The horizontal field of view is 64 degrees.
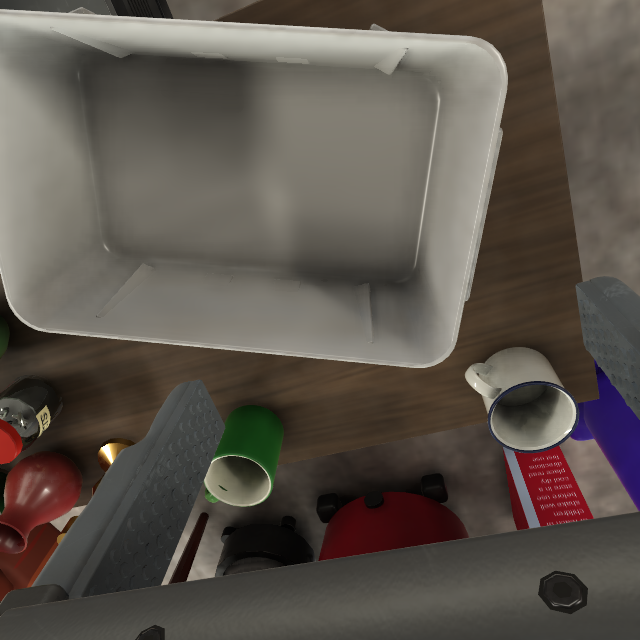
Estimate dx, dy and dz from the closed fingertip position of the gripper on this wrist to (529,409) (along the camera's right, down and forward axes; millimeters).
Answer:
(223, 90, 439)

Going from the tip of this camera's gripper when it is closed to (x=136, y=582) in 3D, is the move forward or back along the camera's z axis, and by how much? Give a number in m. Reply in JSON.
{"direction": "back", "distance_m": 0.044}

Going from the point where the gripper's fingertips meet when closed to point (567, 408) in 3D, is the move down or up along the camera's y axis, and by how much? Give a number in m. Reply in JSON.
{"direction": "down", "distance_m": 0.079}

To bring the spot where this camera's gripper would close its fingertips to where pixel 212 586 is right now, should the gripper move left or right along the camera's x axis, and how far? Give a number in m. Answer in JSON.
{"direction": "left", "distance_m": 0.033}

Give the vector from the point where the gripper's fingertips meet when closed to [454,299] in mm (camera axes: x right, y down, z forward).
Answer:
(91, -29, 266)

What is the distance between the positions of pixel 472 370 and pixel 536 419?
0.367ft

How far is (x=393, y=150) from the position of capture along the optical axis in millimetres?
489

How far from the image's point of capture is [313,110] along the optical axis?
0.480m

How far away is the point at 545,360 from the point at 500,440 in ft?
0.332

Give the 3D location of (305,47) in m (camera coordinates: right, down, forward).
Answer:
(-0.011, -0.201, 0.378)

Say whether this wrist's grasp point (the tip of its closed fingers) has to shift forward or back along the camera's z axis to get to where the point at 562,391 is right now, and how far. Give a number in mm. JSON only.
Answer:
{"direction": "forward", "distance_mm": 353}

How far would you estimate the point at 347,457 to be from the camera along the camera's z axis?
1313 millimetres

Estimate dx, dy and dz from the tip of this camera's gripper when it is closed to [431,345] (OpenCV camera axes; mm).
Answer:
(79, 10, 297)

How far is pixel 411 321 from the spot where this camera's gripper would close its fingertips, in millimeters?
342

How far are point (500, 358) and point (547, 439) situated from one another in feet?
0.315

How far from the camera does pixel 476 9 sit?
0.436 m

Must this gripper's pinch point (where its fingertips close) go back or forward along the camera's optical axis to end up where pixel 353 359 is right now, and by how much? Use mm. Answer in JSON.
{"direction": "forward", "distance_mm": 289}

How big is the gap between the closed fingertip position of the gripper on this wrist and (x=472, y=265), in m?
0.291

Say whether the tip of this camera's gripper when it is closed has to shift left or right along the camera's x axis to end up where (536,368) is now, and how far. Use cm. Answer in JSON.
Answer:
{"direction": "right", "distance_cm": 20.5}

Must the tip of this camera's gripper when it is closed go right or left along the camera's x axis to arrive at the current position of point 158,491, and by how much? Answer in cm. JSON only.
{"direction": "left", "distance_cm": 5.8}
